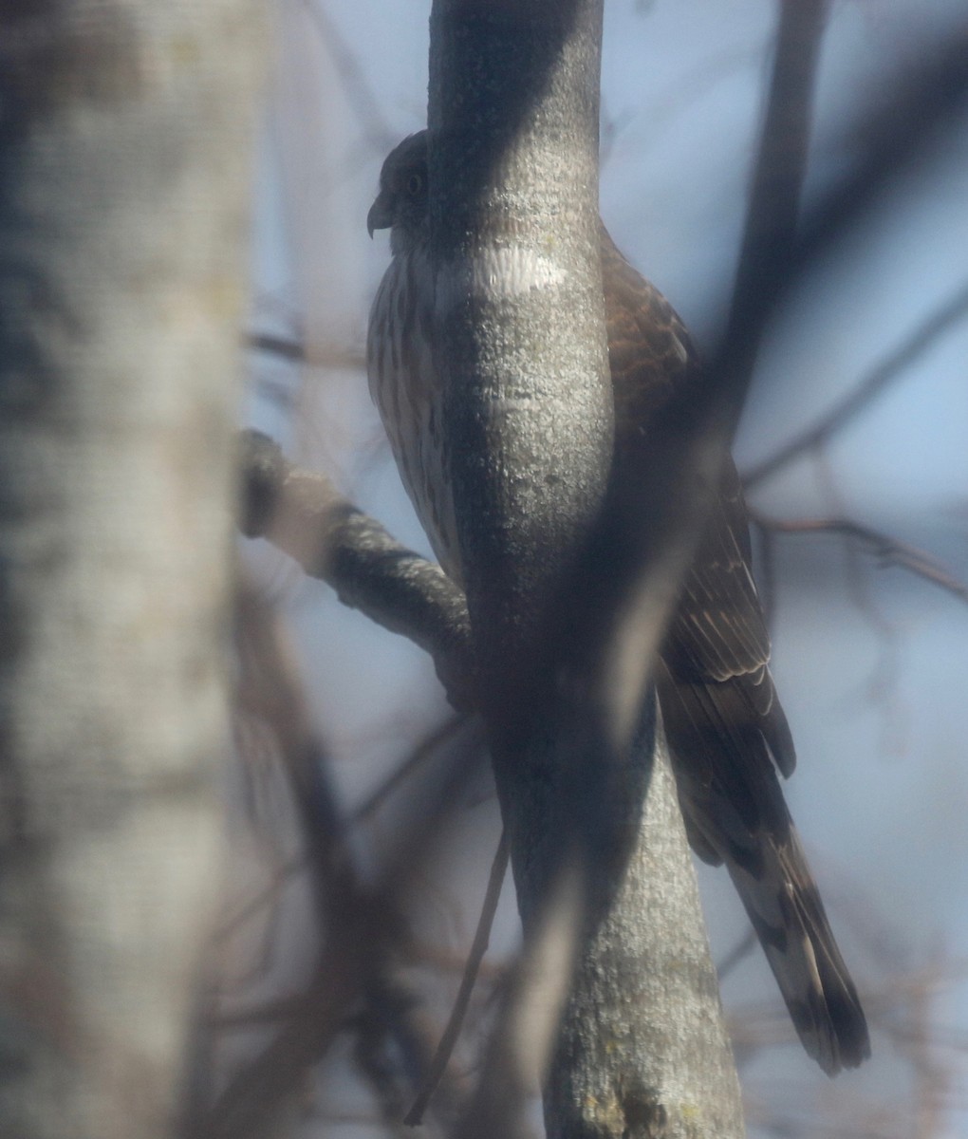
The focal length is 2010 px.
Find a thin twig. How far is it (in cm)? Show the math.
Pixel: (465, 983)
Edges: (417, 1124), (506, 830)
Apparent size = sqrt((506 - 417)^2 + (1124 - 830)^2) = 307 px
Real size: about 13.0 cm
Distance from the camera = focal length * real size / apparent size = 2010 * 13.0 / 307 = 85.1 cm
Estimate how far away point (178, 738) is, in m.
0.80
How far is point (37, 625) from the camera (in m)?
0.79
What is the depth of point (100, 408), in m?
0.80
